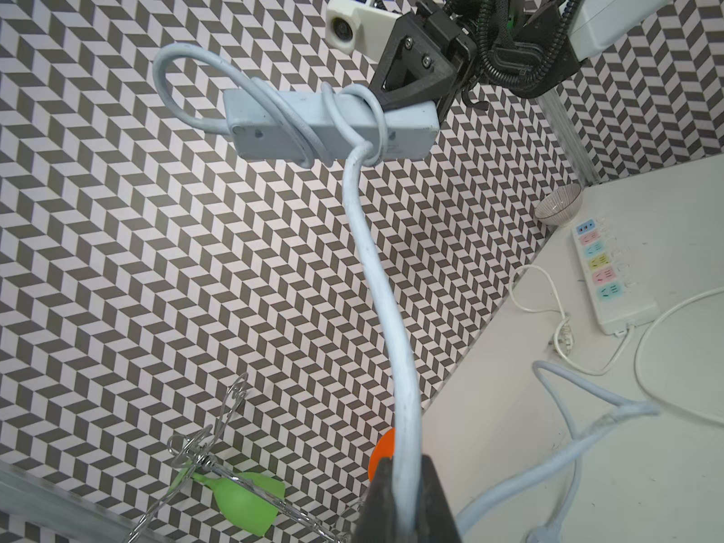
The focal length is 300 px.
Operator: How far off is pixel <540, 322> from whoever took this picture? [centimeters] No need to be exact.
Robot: 57 cm
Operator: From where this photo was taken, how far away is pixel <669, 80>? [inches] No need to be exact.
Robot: 22 in
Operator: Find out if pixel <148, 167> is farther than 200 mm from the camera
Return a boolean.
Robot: true
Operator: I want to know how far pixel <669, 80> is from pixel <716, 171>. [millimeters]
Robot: 195 mm
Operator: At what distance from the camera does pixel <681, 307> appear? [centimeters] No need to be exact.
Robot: 39 cm
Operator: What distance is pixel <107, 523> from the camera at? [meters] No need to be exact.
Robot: 0.48 m
